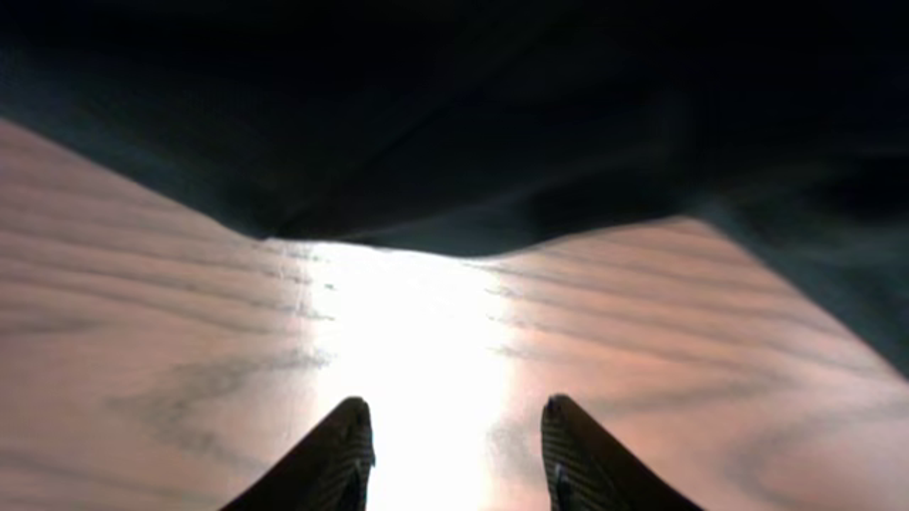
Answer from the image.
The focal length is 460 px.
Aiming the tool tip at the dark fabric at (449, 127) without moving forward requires 0.00 m to the left and 0.05 m up.
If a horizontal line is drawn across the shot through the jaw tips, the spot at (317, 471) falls below it.
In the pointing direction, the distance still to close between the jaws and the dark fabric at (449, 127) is 0.05 m.
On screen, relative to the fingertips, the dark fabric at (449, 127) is higher.
